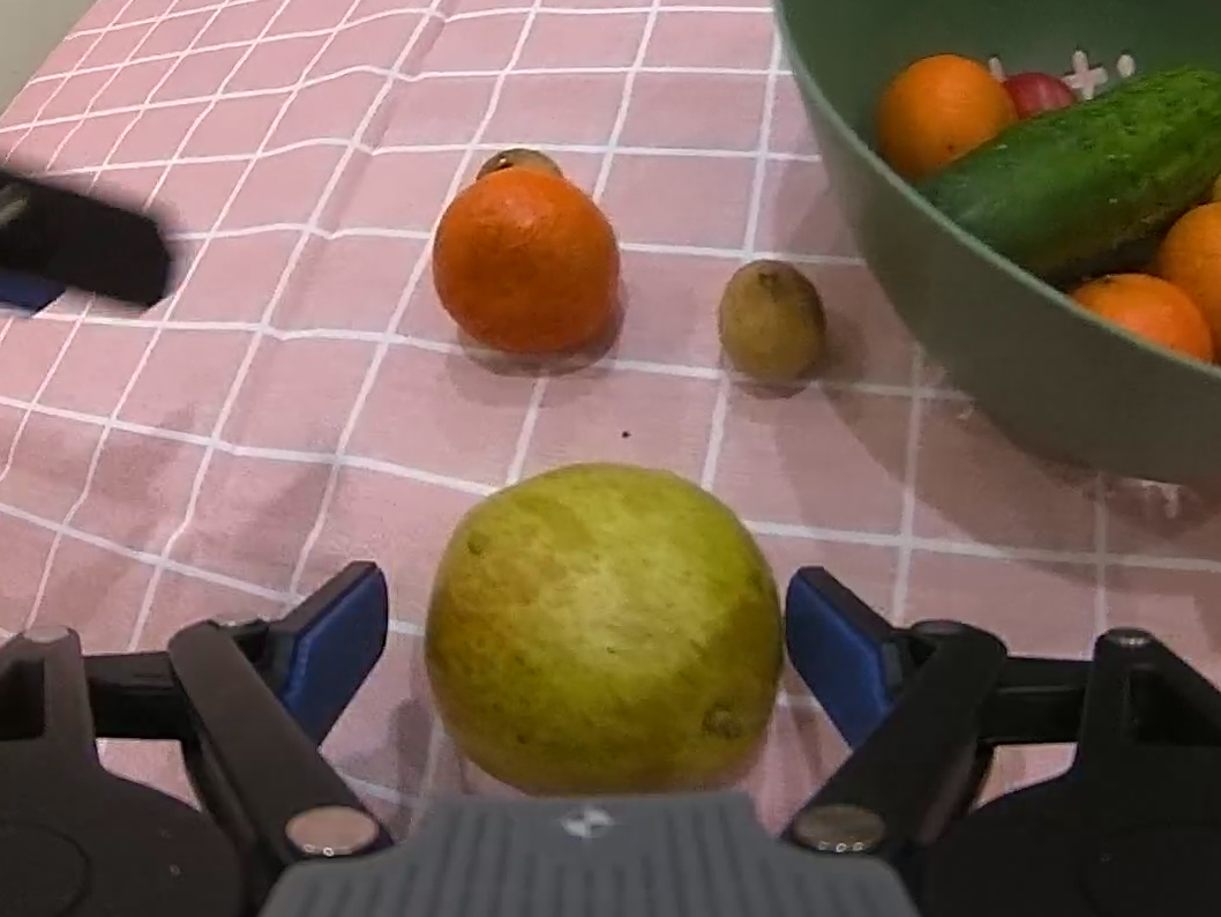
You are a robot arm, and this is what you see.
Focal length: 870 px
**Question:** Confirm or deny: the orange at [527, 258] is wider than 18 mm. (yes/no)
**Answer:** yes

**Question:** Planning a pinch grasp on the small brown fruit at [771, 314]: how wide is it, in mm? Digits only.
**Answer:** 25

**Question:** Which is farther from the spot the photo was taken from, the orange at [527, 258] or the cucumber?
**Answer:** orange

**Question:** What's the z-distance of the small brown fruit at [771, 314] from the camera, in mm? Digits only.
**Answer:** 194

